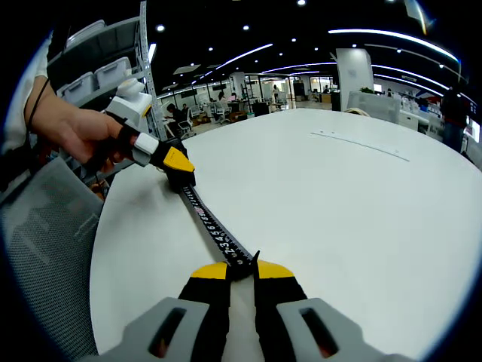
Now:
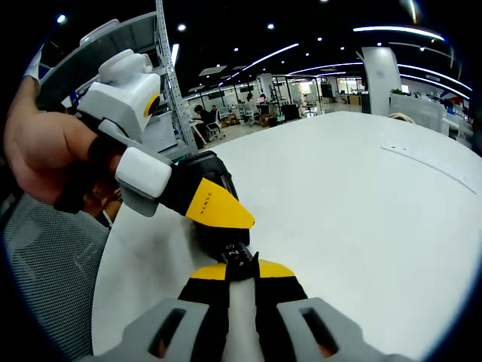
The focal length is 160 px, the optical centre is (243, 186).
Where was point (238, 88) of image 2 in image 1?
[211, 86]
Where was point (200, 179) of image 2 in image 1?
[170, 146]
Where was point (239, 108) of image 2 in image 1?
[210, 106]
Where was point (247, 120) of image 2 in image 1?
[218, 118]
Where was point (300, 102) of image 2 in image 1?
[271, 100]
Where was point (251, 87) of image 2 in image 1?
[224, 86]
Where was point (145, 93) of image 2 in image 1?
[145, 105]
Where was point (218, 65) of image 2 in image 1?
[192, 64]
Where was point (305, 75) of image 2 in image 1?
[278, 74]
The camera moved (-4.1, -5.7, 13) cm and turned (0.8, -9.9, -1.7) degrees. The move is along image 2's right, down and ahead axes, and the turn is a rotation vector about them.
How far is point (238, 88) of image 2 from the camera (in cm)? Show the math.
Match in image 1: (211, 86)
Lens distortion: too large to triangulate
Estimated depth ≈ 522.2 cm
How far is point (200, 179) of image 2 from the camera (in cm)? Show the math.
Match in image 1: (170, 146)
Lens distortion: too large to triangulate
Estimated depth ≈ 11.2 cm
